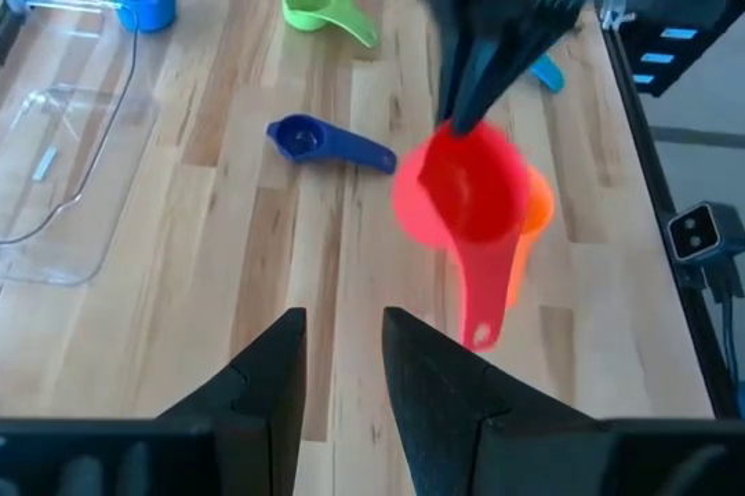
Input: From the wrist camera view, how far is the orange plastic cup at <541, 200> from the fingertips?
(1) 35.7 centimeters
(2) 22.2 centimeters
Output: (1)
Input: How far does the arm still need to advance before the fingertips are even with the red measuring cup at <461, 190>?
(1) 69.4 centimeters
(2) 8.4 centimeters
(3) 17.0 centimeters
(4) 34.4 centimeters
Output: (3)
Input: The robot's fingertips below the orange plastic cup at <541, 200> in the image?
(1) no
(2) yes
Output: (2)
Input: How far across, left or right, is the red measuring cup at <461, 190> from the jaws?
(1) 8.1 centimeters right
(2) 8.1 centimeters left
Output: (1)
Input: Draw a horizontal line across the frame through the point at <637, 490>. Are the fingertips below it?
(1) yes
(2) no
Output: (2)
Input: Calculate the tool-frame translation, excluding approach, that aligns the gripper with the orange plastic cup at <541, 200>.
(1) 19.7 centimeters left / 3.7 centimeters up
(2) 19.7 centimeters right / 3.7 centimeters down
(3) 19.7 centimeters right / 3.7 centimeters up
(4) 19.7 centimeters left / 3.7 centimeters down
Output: (2)
